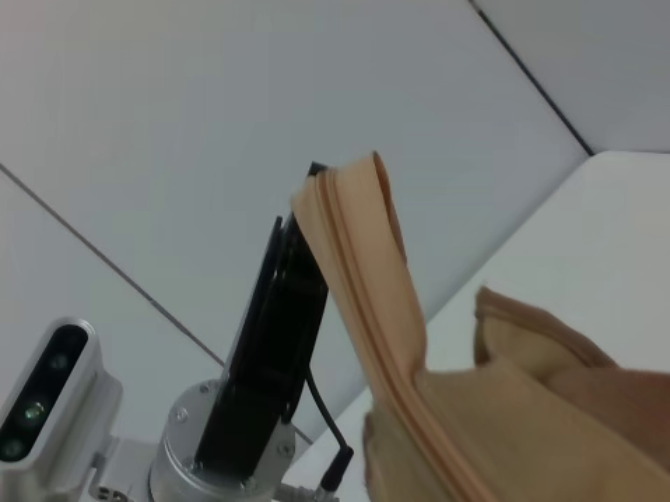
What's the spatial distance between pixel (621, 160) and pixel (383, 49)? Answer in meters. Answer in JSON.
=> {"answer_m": 0.247}
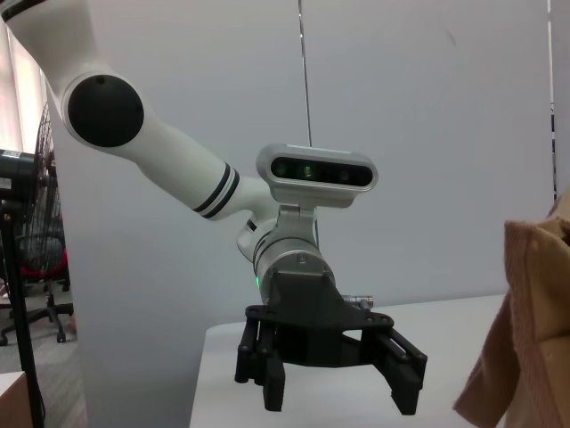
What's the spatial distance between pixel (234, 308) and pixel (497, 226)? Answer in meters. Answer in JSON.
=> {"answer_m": 0.450}
